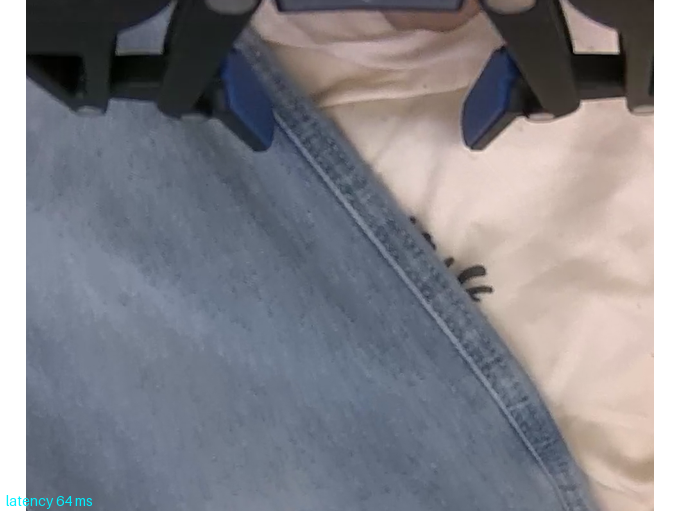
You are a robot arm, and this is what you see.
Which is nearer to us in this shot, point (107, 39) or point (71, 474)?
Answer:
point (107, 39)
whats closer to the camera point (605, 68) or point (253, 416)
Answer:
point (605, 68)
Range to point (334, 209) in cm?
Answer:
16.4 cm
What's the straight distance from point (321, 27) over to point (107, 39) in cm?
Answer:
11.1 cm
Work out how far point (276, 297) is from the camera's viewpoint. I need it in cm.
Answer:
17.0 cm
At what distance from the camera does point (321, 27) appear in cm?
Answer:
16.1 cm
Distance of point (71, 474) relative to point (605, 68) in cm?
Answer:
27.7 cm
